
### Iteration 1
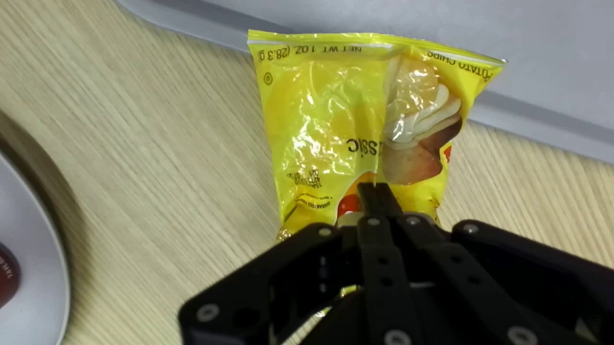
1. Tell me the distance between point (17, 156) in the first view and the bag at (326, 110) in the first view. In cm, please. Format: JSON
{"value_cm": 20.5}
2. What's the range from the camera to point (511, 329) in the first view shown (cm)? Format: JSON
{"value_cm": 7.1}

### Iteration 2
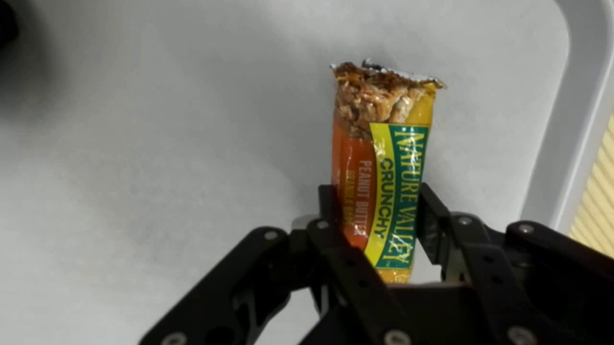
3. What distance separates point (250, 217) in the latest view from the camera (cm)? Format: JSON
{"value_cm": 21.0}

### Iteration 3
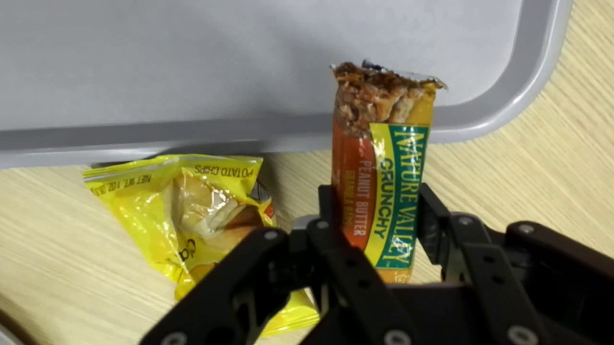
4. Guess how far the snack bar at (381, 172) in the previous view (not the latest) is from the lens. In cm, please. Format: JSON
{"value_cm": 14.8}

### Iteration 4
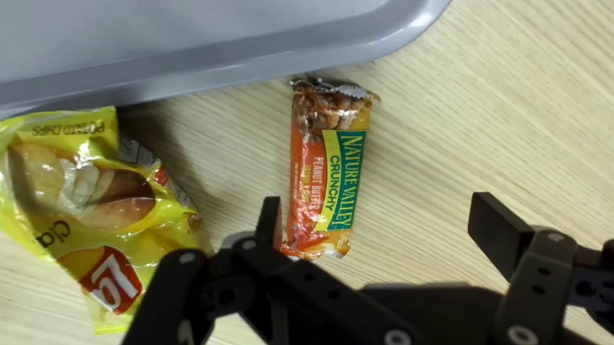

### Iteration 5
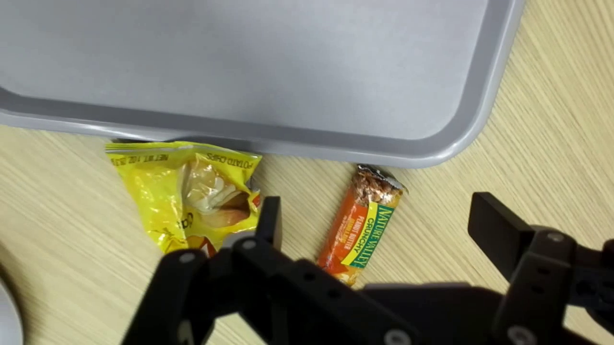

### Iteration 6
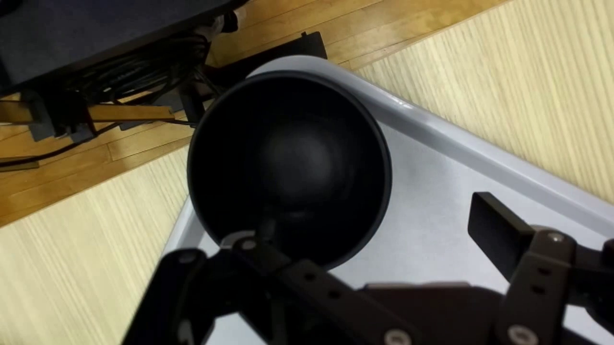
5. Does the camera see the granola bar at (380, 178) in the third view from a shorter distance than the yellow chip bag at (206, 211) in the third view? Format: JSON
{"value": true}
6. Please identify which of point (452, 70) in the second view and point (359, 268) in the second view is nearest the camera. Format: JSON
{"value": "point (359, 268) in the second view"}
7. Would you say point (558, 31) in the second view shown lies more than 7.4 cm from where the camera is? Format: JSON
{"value": true}
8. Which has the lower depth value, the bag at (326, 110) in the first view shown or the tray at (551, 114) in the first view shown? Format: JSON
{"value": "bag"}
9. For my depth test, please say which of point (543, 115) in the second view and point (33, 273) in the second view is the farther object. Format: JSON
{"value": "point (33, 273) in the second view"}
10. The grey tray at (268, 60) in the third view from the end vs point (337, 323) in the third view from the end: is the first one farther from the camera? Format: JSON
{"value": true}
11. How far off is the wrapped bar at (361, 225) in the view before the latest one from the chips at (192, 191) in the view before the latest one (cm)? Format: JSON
{"value_cm": 14.4}
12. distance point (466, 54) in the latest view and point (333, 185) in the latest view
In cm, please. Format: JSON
{"value_cm": 13.0}
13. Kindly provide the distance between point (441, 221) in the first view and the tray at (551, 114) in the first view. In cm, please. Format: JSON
{"value_cm": 9.6}
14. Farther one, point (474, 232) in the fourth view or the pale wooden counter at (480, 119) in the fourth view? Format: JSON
{"value": "pale wooden counter at (480, 119) in the fourth view"}
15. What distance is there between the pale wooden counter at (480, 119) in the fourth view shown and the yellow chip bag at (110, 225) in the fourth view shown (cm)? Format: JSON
{"value_cm": 22.8}
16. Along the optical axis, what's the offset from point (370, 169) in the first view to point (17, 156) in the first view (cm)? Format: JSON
{"value_cm": 5.8}
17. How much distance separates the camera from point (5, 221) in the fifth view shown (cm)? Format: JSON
{"value_cm": 31.1}
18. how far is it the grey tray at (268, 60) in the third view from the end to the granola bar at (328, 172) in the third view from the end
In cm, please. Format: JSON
{"value_cm": 7.0}
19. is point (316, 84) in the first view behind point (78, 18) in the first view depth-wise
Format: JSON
{"value": false}
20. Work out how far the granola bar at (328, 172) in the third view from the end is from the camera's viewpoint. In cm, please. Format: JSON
{"value_cm": 20.1}
